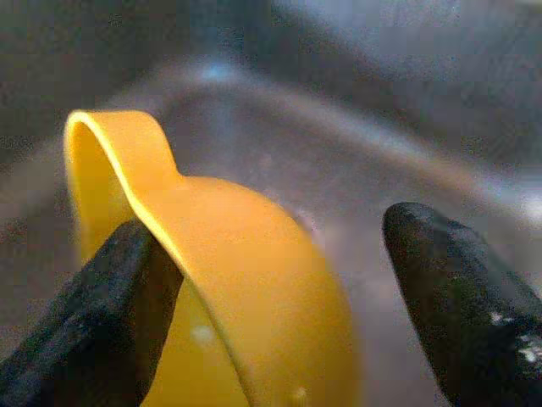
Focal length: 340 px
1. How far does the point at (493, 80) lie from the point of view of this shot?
8.2 in
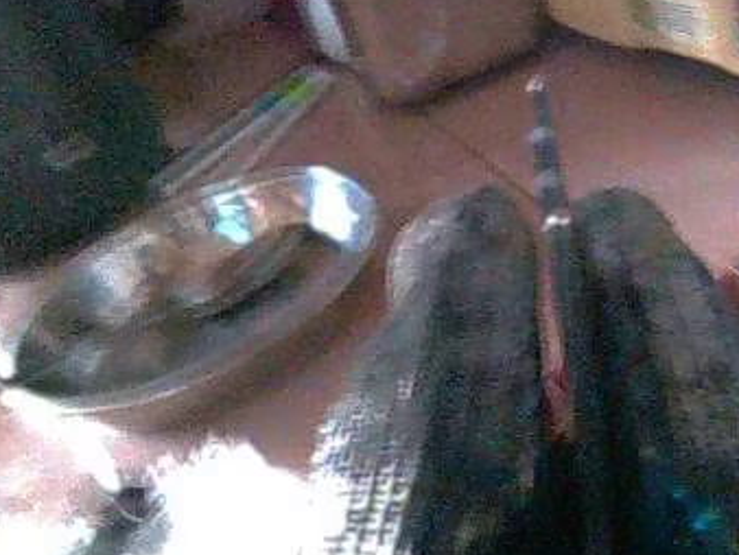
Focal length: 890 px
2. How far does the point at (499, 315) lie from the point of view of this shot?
2.7 in
